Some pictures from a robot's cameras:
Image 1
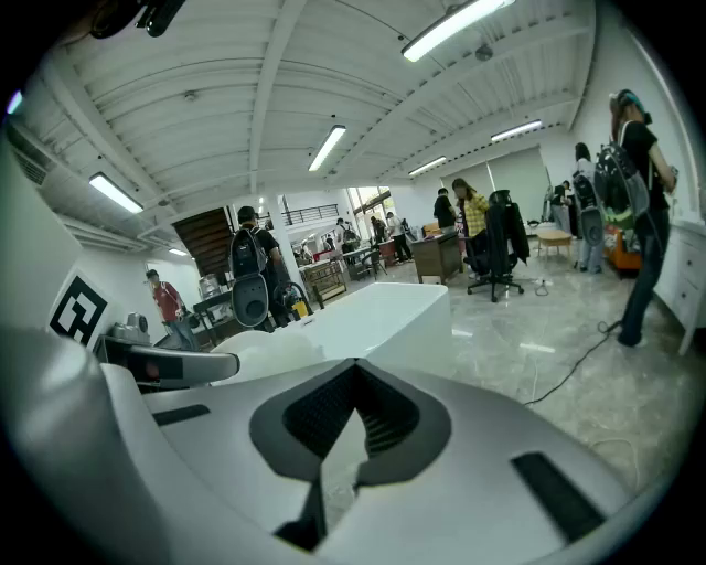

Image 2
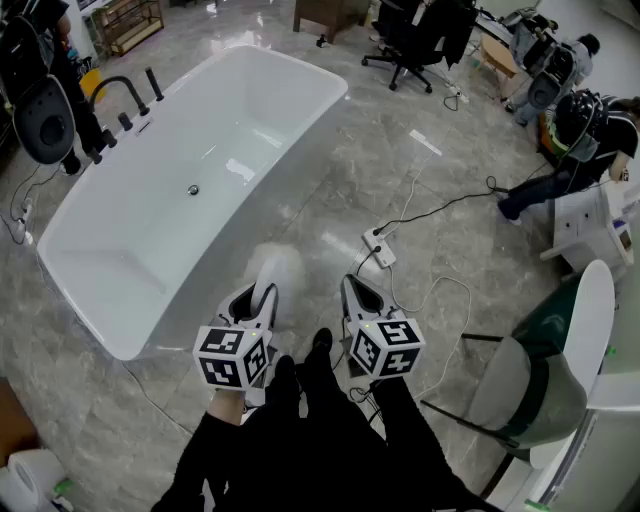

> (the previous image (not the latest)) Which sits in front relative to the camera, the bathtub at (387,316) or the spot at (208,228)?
the bathtub at (387,316)
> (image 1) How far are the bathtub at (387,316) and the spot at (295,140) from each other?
approximately 2.94m
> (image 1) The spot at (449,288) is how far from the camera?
approximately 2.15m
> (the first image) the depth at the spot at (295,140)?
approximately 2.14m
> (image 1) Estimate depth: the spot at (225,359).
approximately 0.13m
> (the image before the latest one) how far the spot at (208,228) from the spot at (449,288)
approximately 5.13m
